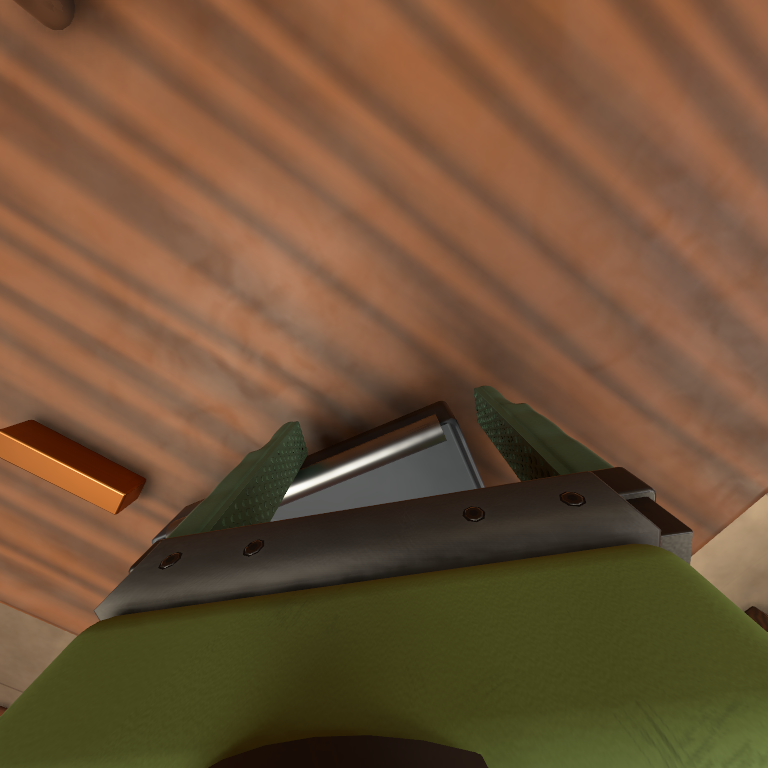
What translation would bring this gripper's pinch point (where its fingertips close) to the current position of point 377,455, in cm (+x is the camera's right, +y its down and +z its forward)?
(-0.6, 1.5, -2.4)

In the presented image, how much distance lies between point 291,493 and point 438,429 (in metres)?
0.09

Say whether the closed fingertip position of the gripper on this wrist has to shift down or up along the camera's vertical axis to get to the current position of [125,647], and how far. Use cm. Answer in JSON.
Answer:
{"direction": "down", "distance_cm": 2.0}

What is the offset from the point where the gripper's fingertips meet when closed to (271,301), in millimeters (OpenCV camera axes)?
(-75, -77, 3)

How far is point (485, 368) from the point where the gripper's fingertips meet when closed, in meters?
0.07

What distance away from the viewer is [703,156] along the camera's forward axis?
16.1 centimetres

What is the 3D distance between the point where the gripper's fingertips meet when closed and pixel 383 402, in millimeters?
22

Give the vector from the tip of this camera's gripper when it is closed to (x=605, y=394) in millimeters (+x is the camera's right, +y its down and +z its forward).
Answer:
(149, -17, 14)

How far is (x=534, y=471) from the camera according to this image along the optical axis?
0.10 meters

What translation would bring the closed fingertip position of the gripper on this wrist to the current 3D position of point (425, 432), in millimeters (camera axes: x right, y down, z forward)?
(20, 2, -28)

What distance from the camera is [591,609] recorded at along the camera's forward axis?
0.04m

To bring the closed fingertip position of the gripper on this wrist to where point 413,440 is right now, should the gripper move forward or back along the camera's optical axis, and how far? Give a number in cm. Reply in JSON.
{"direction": "back", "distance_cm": 2.7}

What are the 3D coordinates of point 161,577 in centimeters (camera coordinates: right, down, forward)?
(-4.9, 4.2, 6.4)

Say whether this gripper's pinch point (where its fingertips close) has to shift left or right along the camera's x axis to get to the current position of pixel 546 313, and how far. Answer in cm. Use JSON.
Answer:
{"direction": "right", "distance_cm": 10.1}

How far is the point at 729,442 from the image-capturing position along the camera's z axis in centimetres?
20.6

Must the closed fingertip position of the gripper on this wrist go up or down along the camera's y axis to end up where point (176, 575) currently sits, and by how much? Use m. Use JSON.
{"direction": "down", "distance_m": 0.018}

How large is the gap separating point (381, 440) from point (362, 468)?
0.02 metres

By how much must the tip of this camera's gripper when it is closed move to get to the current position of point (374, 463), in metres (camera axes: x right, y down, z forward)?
(-0.008, 0.020, -0.023)

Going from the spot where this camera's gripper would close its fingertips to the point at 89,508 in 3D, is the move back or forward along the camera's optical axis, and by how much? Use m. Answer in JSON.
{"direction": "forward", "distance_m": 0.048}
